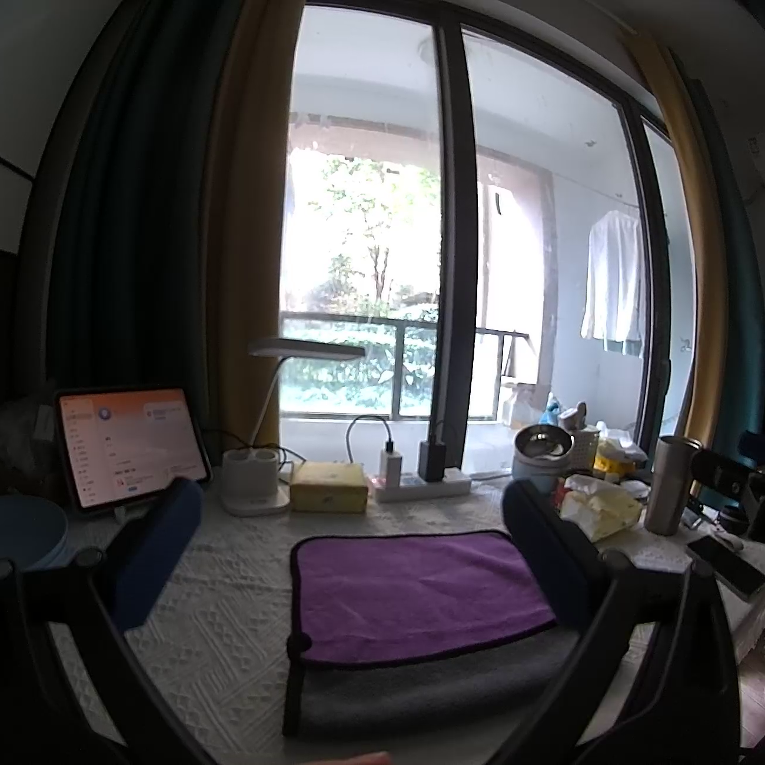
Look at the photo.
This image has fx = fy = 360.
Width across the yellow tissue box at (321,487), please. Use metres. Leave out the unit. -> 0.116
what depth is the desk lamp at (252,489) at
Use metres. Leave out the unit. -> 0.535
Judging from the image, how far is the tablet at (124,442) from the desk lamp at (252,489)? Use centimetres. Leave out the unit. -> 21.4
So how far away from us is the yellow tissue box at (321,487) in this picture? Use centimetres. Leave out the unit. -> 52.7
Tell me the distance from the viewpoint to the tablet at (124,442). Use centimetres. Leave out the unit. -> 45.8
